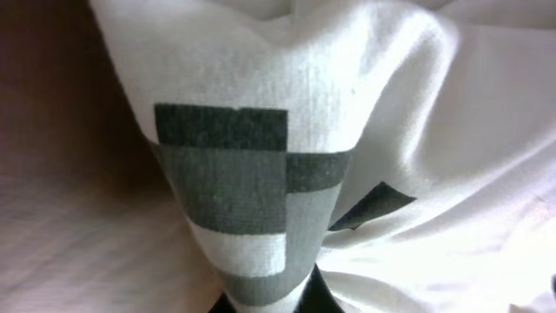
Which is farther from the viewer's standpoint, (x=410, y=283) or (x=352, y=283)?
(x=410, y=283)

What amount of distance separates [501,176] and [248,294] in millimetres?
131

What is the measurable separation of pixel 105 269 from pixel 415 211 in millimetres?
116

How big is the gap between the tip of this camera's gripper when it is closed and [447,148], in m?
0.081

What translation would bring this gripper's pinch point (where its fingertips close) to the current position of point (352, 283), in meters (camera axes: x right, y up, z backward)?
(0.037, -0.027, -0.041)

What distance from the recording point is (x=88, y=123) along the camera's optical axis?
0.067 meters

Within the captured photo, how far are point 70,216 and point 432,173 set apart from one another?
12.4cm

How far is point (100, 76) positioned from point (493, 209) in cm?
17.5

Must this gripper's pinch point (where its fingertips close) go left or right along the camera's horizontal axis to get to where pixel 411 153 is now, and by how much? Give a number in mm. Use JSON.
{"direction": "right", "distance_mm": 51}

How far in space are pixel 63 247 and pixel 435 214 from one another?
0.455 feet

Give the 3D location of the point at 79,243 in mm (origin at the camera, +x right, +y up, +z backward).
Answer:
(-54, -23, -76)

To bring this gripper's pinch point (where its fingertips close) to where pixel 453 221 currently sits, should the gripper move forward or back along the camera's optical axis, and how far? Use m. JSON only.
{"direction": "forward", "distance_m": 0.041}

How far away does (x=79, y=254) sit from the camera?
0.077m

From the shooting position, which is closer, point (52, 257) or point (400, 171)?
point (52, 257)

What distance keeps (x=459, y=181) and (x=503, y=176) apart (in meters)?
0.031

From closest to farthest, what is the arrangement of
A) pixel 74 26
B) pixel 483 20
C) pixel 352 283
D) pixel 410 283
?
pixel 74 26
pixel 483 20
pixel 352 283
pixel 410 283

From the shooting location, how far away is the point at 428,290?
0.547 ft

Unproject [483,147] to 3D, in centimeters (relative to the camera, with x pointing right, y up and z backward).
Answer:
(8.6, 0.4, -11.7)

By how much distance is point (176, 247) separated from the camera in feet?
0.292

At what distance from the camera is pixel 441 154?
113mm

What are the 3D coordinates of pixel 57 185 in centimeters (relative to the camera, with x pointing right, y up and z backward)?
(-5.5, -0.7, -6.9)

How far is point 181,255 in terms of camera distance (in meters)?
0.091

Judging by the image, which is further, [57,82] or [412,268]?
[412,268]

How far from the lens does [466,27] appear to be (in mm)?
99

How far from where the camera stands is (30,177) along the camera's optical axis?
0.217 ft

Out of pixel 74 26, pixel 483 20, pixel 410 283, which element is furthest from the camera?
pixel 410 283

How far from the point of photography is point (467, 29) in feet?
0.325
